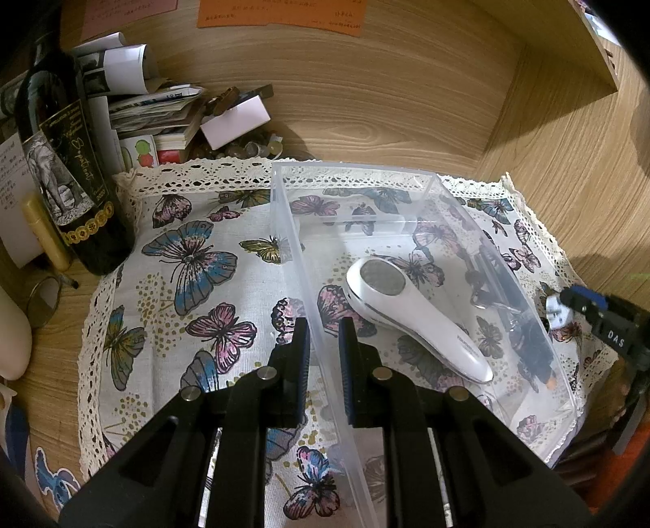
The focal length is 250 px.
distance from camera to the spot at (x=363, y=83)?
0.285m.

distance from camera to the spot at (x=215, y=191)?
0.235m.

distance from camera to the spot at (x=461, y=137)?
0.380m.

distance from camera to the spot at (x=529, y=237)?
0.331m.

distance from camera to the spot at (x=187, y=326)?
0.161m.

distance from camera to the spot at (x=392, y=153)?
0.387m.

